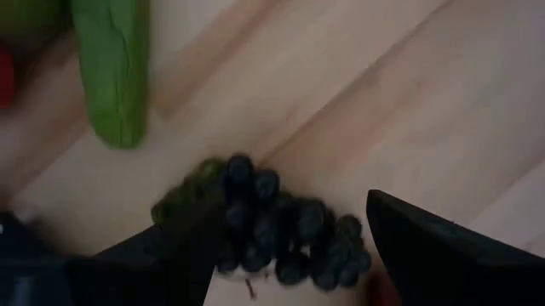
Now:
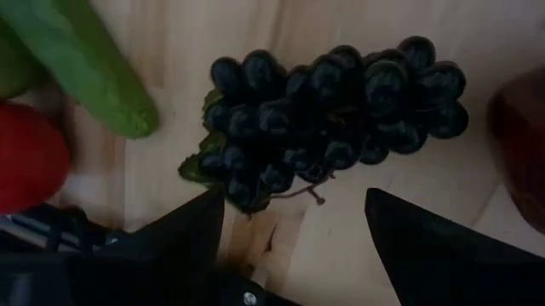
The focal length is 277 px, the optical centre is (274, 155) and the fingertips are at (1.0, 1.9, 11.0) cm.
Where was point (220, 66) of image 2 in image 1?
[241, 163]
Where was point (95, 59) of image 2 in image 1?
[130, 68]
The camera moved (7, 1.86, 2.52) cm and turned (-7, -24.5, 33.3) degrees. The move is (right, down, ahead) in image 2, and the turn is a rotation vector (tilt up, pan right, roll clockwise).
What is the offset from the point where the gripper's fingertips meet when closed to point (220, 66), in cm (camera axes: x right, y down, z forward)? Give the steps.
Match in image 1: (241, 163)
Lens distortion: small
Corrected for the turn = (241, 163) rotated by (7, 24.5, -33.3) degrees = (356, 113)
Shift in x = 356 - 220 = 136 px
Pixels from centre = 356 - 274 = 82 px
Depth = (focal length * move right - pixels from centre * move ahead) / shift = (277 * 7 - 82 * 2.52) / 136 = (1939 - 206.64) / 136 = 1732.36 / 136 = 12.7 cm
Right of the camera = (x - centre x) * depth / focal length = (220 - 274) * 12.7 / 277 = -2.5 cm
Down from the camera = (y - centre y) * depth / focal length = (66 - 155) * 12.7 / 277 = -4.1 cm
Offset = (right, down, depth) - fingertips = (-2.5, -4.1, 12.7) - (1.0, 1.9, 11.0) = (-3.5, -6.0, 1.7) cm
Between the fingers? no
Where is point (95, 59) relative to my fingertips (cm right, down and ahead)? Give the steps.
Match in image 1: (130, 68)
Lens distortion: small
Corrected for the turn = (130, 68) rotated by (7, 24.5, -33.3) degrees = (223, 99)
Shift in x = 223 - 95 = 128 px
Pixels from centre = 223 - 274 = -51 px
Depth = (focal length * move right - pixels from centre * move ahead) / shift = (277 * 7 - (-51) * 2.52) / 128 = (1939 - (-128.52)) / 128 = 2067.52 / 128 = 16.2 cm
Right of the camera ~ -10.6 cm
Down from the camera ~ -5.7 cm
Offset = (right, down, depth) - fingertips = (-10.6, -5.7, 16.2) - (1.0, 1.9, 11.0) = (-11.6, -7.6, 5.2) cm
Between the fingers? no
